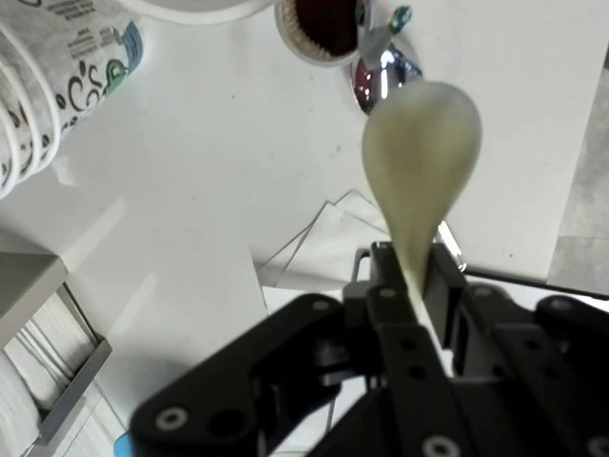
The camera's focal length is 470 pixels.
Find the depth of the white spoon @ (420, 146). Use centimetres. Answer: 15.0 cm
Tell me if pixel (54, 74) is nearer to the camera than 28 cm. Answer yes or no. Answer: Yes
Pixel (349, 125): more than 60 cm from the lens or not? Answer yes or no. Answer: No
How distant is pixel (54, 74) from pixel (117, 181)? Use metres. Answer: 0.172 m
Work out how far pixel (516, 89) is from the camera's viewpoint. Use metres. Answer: 0.262 m
